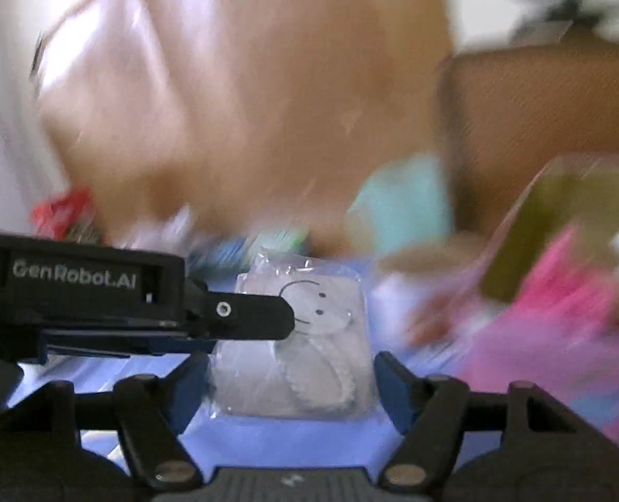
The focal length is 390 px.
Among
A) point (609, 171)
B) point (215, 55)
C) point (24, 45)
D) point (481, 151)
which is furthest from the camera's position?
point (24, 45)

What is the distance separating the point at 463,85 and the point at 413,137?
0.294ft

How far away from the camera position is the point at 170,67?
1.667 feet

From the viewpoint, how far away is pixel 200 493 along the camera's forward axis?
49 millimetres

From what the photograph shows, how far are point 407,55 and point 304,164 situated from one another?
7.64 inches

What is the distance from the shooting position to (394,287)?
0.275 meters

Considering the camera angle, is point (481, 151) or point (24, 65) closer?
point (481, 151)

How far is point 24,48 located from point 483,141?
911mm

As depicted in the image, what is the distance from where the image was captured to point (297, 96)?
46.9cm

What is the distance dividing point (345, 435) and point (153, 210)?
0.507 meters

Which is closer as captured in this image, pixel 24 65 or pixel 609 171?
pixel 609 171

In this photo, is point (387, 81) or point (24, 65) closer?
point (387, 81)

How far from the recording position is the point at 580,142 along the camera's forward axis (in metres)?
0.348

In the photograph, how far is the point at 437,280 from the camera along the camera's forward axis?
0.837ft

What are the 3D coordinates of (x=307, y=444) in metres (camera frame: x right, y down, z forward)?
(-0.001, 0.141, 0.259)

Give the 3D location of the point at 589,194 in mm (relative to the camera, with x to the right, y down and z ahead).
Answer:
(300, -63, 333)

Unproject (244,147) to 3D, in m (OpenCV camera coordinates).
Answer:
(-0.089, -0.144, 0.522)

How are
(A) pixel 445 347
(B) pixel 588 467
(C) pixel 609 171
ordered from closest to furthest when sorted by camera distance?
(B) pixel 588 467 → (A) pixel 445 347 → (C) pixel 609 171

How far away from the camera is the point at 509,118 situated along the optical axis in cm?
37.5

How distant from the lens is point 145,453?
58mm

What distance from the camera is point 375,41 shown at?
411 millimetres

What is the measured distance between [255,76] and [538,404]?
497mm

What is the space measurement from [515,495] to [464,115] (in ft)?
1.392
